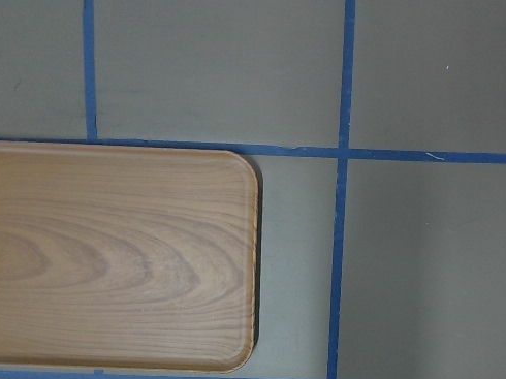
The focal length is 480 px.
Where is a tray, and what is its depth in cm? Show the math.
Position in the image: (102, 258)
Endpoints: (113, 367), (121, 148)
Size in the image = √((121 − 113)² + (367 − 148)²) = 219 px
Physical size ≈ 22.3 cm
Distance = focal length × physical size ÷ size in the image = 480 × 22.3 ÷ 219 = 48.9 cm
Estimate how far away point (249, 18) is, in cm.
44.8
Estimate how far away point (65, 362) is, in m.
0.494
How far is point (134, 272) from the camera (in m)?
0.481
